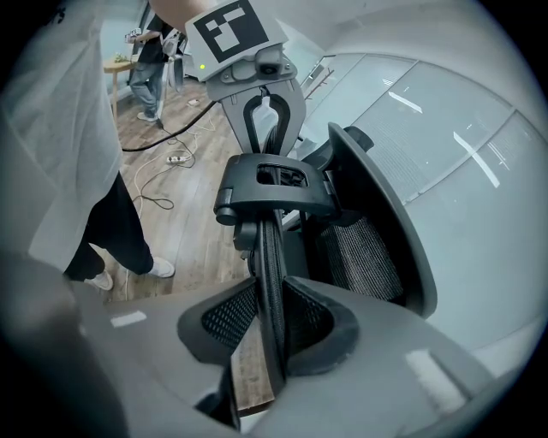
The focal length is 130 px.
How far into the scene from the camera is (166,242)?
28.19 inches

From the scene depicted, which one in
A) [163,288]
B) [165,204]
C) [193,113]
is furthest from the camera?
[193,113]

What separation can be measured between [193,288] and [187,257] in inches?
8.35

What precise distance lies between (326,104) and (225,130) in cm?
160.3

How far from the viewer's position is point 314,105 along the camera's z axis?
181.3cm

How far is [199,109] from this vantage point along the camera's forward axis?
5.256 feet

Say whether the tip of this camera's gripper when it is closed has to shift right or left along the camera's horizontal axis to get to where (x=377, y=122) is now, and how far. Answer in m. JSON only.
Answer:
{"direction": "right", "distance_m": 0.969}

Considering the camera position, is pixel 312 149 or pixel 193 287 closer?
pixel 193 287

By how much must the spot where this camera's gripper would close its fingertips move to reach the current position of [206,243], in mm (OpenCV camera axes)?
(-483, 133, 758)

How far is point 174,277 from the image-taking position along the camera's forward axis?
0.651 m

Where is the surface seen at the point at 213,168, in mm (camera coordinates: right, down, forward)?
(-623, -501, 1207)

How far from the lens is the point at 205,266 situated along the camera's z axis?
2.596 ft

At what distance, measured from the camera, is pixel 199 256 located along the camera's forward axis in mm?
797

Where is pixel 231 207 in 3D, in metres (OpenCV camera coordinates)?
(-0.041, -0.010, 0.120)

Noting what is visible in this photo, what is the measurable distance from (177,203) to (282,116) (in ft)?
3.443

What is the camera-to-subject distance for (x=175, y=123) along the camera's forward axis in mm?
1197

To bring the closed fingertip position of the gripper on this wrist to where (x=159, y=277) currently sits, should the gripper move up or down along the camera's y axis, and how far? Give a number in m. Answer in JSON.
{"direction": "down", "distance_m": 0.318}

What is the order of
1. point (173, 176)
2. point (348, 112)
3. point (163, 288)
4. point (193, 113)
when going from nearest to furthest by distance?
point (163, 288) < point (173, 176) < point (348, 112) < point (193, 113)

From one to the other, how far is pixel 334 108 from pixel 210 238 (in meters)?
2.194

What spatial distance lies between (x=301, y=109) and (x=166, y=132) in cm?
180.6

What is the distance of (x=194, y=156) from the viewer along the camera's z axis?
45.10 inches

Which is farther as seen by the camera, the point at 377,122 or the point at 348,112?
the point at 348,112

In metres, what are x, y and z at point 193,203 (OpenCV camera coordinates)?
(-0.657, -0.118, 0.942)

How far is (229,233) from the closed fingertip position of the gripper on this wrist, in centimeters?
95.6

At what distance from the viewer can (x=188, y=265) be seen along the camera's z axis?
2.412 feet

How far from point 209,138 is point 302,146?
1165 mm

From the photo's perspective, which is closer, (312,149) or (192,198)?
(192,198)
